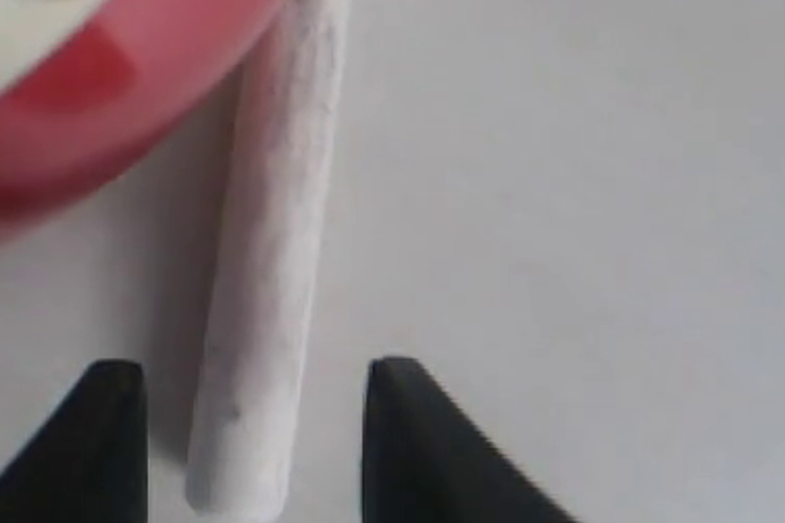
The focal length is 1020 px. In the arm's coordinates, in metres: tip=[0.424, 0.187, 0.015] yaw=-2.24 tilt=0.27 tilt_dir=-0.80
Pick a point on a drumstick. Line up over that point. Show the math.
Drumstick: pixel (246, 401)
Where the gripper would land: (244, 356)
Error right in the image ≈ 0.001 m
Error up in the image ≈ -0.007 m
Image right, in the arm's axes = (cos(yaw), sin(yaw)) = (cos(-2.24), sin(-2.24)) = (-0.620, -0.784)
Image up, in the arm's axes = (-sin(yaw), cos(yaw)) = (0.784, -0.620)
Move = error right * image right + error up * image up = 0.001 * (-0.620, -0.784) + (-0.007) * (0.784, -0.620) = (-0.006, 0.004) m
Target = tip + move = (0.424, 0.187) + (-0.006, 0.004) = (0.418, 0.191) m
Length of the move = sqrt((-0.006)^2 + 0.004^2) = 0.007 m
Lined up already (within 0.02 m)? 0.007 < 0.02, so yes
